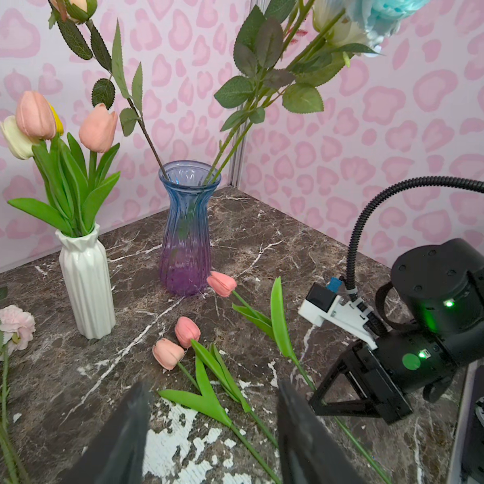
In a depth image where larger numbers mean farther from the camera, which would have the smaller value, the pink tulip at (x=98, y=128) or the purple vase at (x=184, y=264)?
the pink tulip
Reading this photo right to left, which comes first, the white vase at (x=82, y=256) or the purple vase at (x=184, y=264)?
the purple vase
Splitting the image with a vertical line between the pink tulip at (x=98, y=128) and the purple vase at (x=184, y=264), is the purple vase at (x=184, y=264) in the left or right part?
right
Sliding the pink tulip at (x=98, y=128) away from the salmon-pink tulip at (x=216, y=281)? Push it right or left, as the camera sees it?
left
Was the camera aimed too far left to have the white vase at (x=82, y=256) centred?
no
